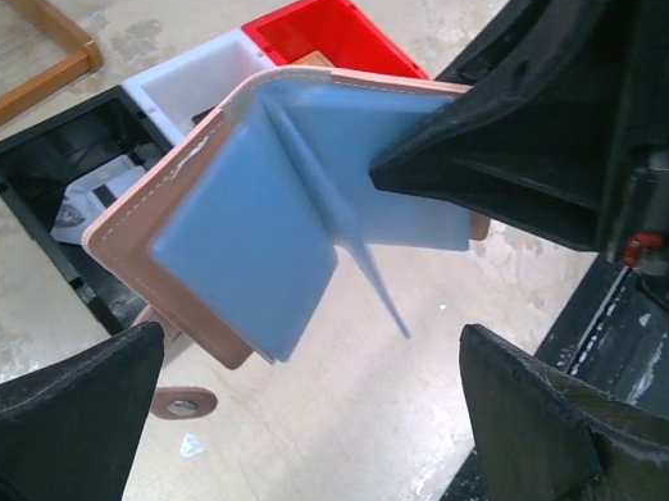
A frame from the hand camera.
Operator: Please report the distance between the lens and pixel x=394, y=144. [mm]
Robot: That's 164 mm.
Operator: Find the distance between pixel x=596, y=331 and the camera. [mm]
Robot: Depth: 508 mm.
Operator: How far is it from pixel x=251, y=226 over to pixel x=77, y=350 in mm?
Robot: About 289 mm apart.
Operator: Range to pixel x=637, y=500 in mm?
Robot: Around 62 mm.
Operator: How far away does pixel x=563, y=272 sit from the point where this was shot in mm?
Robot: The depth is 529 mm.
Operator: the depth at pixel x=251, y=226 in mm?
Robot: Pixel x=251, y=226 sits about 172 mm away.
